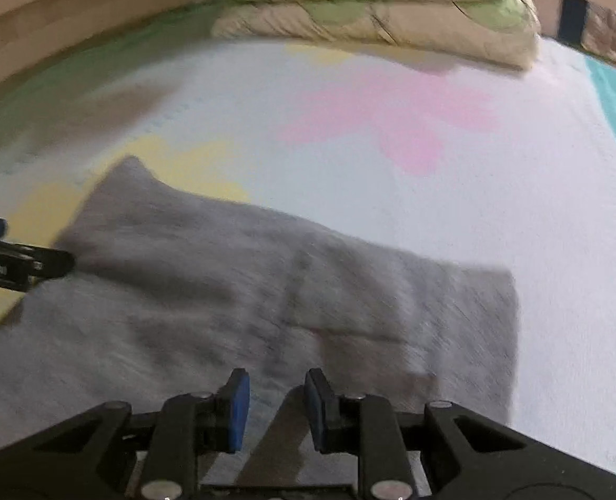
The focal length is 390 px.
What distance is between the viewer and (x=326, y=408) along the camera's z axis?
97mm

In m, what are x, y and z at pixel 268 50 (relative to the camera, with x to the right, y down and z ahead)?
(-0.069, -0.381, 0.676)

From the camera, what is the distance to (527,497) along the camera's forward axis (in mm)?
48

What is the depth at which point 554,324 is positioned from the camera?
0.726 feet

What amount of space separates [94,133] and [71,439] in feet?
1.69

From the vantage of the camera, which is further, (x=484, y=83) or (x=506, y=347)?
(x=484, y=83)

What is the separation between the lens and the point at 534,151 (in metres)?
0.39

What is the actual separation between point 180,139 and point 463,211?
310 mm

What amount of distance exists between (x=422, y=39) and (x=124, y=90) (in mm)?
520

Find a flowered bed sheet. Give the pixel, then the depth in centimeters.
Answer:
(531, 175), 34.8 centimeters

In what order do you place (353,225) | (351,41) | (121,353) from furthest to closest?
(351,41), (353,225), (121,353)

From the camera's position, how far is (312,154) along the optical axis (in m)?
0.38

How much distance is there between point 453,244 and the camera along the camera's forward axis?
277 mm

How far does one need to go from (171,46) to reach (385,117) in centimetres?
61.6

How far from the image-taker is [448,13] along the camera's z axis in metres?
0.52

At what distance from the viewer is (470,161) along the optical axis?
36.3 cm

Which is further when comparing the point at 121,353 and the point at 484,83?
the point at 484,83

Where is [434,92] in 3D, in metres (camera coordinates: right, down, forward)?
(0.176, -0.222, 0.498)
